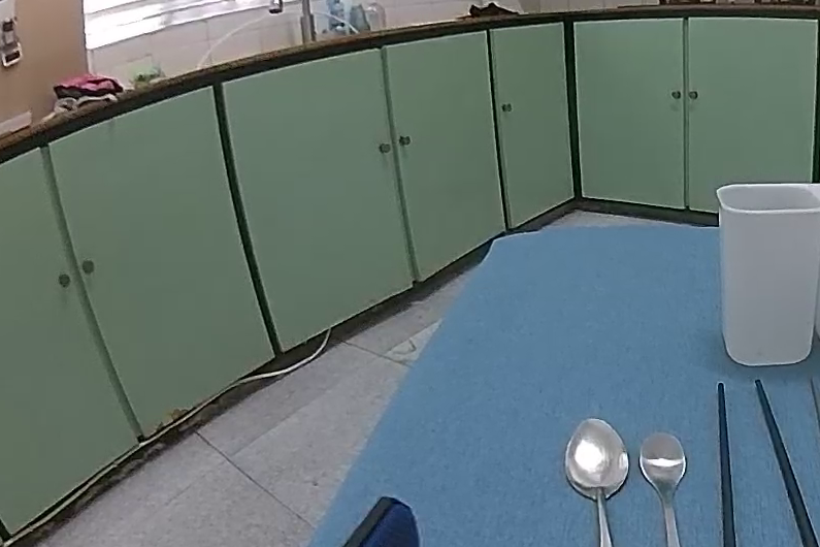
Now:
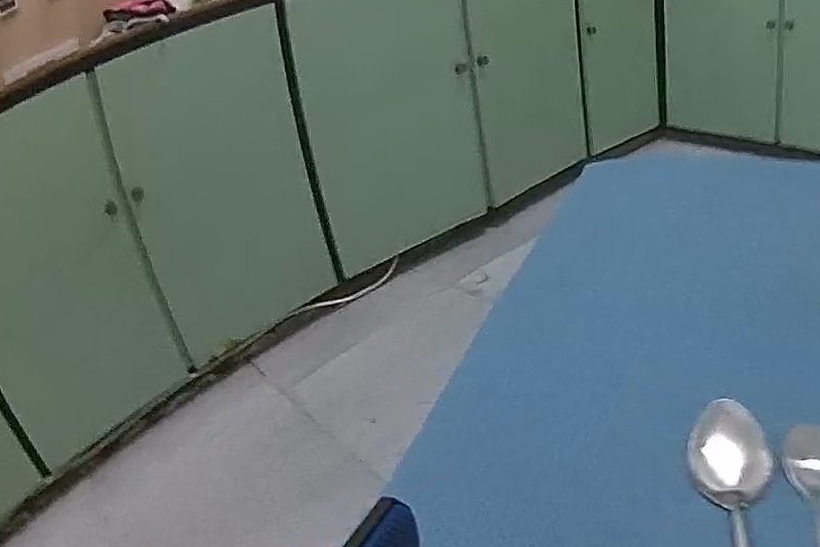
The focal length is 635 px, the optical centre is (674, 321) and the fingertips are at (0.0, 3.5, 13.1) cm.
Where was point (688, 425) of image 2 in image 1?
[565, 439]
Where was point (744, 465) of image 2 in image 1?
[606, 466]
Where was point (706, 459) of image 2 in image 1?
[577, 463]
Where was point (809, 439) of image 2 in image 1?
[659, 444]
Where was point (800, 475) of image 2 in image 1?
[651, 471]
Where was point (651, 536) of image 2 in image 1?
[535, 520]
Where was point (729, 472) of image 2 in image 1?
[595, 471]
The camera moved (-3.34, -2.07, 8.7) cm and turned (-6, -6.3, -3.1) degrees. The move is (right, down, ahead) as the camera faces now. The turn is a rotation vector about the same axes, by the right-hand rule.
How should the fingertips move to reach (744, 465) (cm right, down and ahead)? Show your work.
In image 1: (606, 466)
Lens distortion: small
With the camera's turn undone = (606, 466) rotated by (6, 6.3, 3.1) degrees = (671, 395)
Parallax in x = 671 - 744 = -73 px
Pixels from centre = 671 - 674 = -3 px
Depth = (focal length · move right - pixels from centre · move ahead) / parallax = (635 · (-3.34) - (-3) · 8.7) / (-73) = (-2120.9 - (-26.1)) / (-73) = -2094.8 / (-73) = 28.7 cm
Right of the camera ≈ 3.2 cm
Down from the camera ≈ 6.7 cm
Offset = (right, down, depth) - fingertips = (3.2, 6.7, 28.7) - (0.0, 3.5, 13.1) = (3.2, 3.2, 15.6) cm
Would the fingertips close on that exact spot? no
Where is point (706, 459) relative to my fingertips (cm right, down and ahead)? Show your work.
In image 1: (577, 463)
Lens distortion: small
With the camera's turn undone = (577, 463) rotated by (6, 6.3, 3.1) degrees = (643, 390)
Parallax in y = 390 - 459 = -69 px
Pixels from centre = 390 - 321 = 69 px
Depth = (focal length · move down - pixels from centre · move ahead) / parallax = (635 · (-2.07) - 69 · 8.7) / (-69) = (-1314.45 - 600.3) / (-69) = -1914.75 / (-69) = 27.8 cm
Right of the camera ≈ 1.4 cm
Down from the camera ≈ 6.2 cm
Offset = (right, down, depth) - fingertips = (1.4, 6.2, 27.8) - (0.0, 3.5, 13.1) = (1.4, 2.7, 14.7) cm
Would the fingertips close on that exact spot? no
